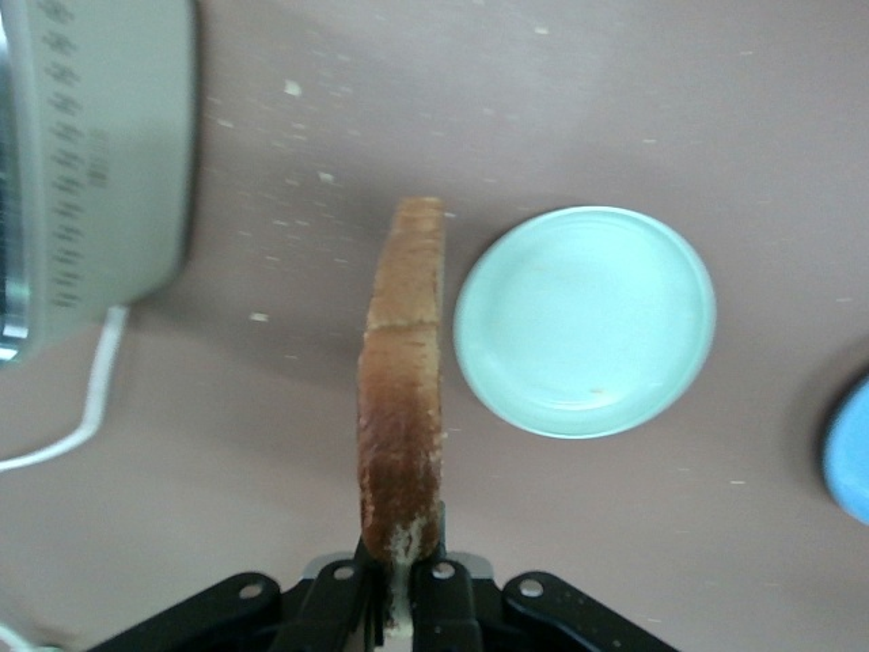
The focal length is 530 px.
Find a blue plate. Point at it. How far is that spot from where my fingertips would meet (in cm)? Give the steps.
Where the fingertips would meet: at (406, 531), depth: about 16.4 cm
Blue plate: at (587, 309), depth: about 42.9 cm
Ahead = object depth - fingertip depth = 42.9 - 16.4 = 26.5 cm
Right of the fingertips: about 13.1 cm
Down from the fingertips: about -8.1 cm
Total distance = sqrt(ahead^2 + right^2 + down^2) = sqrt(26.5^2 + 13.1^2 + (-8.1)^2) = 30.7 cm
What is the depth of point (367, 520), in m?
0.12
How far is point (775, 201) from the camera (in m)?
0.39
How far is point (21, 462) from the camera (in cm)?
51.9
